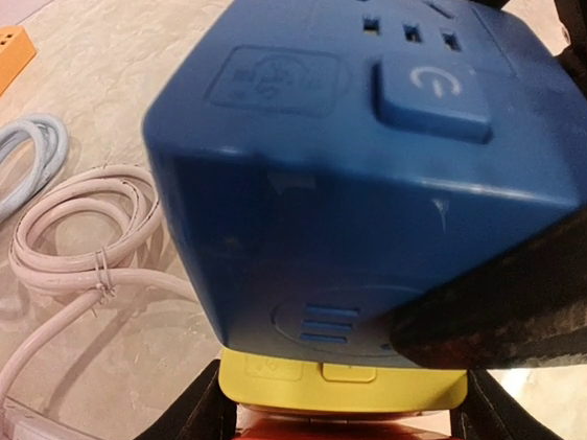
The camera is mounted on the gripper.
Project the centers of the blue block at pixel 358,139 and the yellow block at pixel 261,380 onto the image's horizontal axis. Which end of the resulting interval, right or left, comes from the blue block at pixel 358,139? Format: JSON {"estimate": "right"}
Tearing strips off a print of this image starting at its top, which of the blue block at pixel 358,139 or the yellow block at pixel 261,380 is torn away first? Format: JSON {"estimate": "the blue block"}
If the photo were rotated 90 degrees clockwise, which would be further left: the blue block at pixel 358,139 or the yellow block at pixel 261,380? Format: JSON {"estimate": "the yellow block"}
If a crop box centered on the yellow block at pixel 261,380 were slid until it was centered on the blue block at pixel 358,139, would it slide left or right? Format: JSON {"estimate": "right"}
